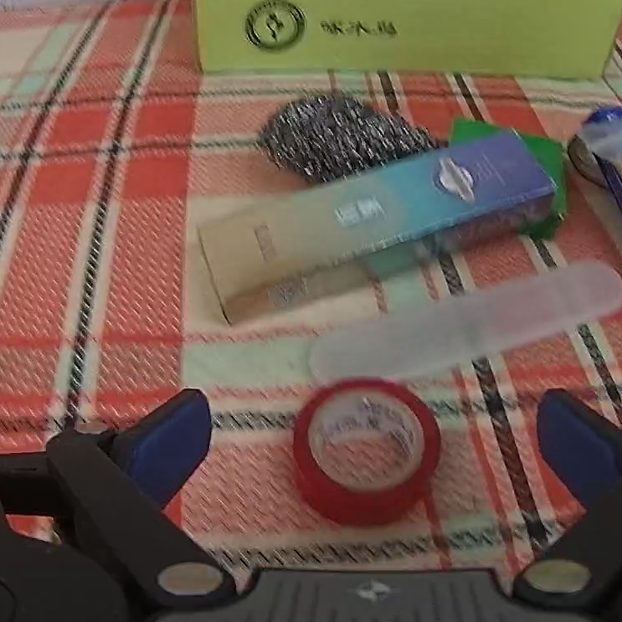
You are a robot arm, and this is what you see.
Input: Could you tell me the width of the red tape roll?
Output: 4.6 cm.
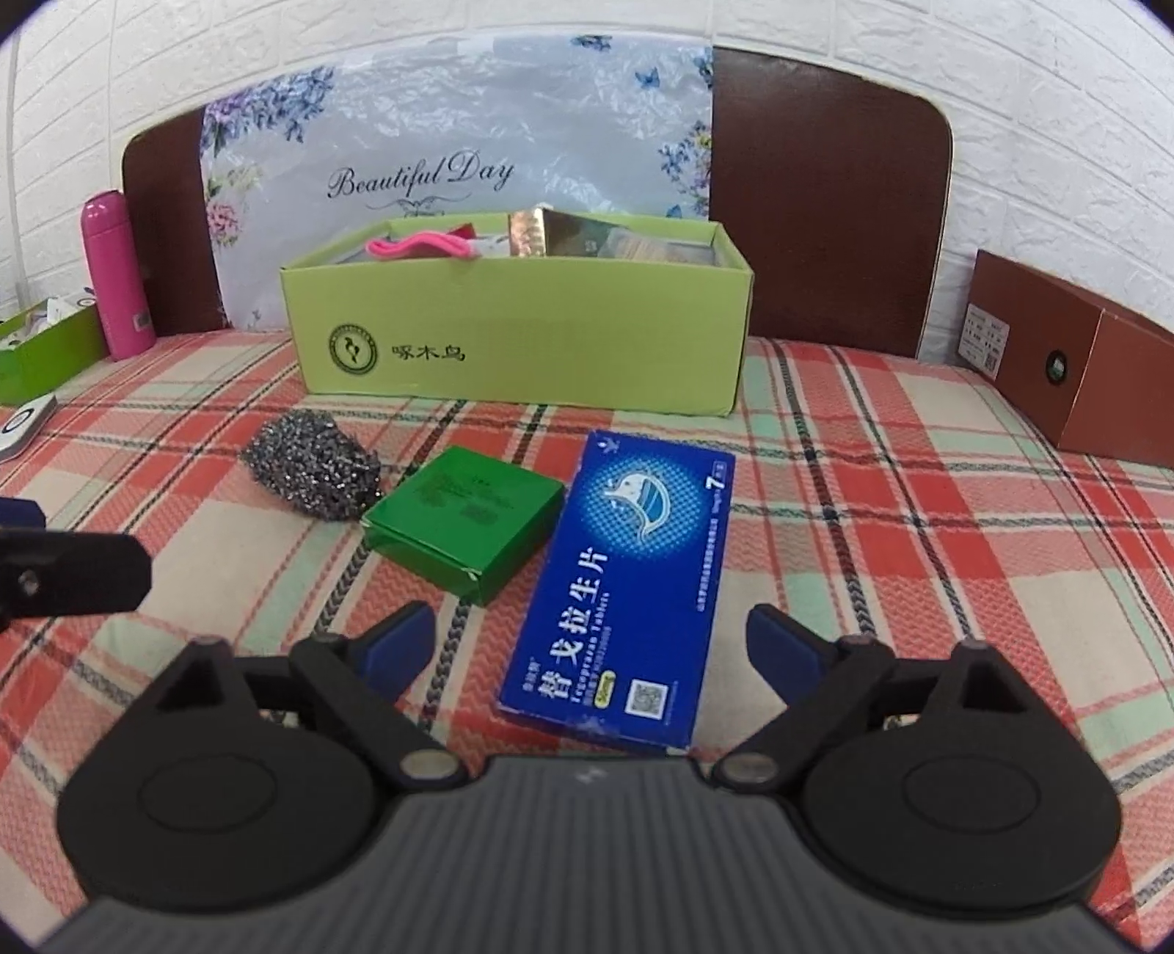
Input: Could you tell me the width of the blue box?
Output: 5.5 cm.
